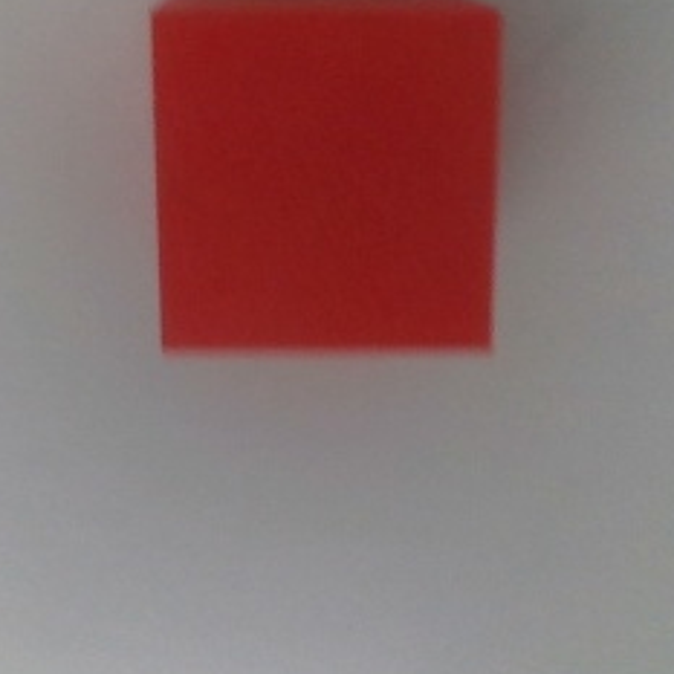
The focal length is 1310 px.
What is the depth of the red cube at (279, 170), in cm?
17.5
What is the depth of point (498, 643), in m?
0.252
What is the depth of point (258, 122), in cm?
17.4
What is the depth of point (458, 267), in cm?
17.9
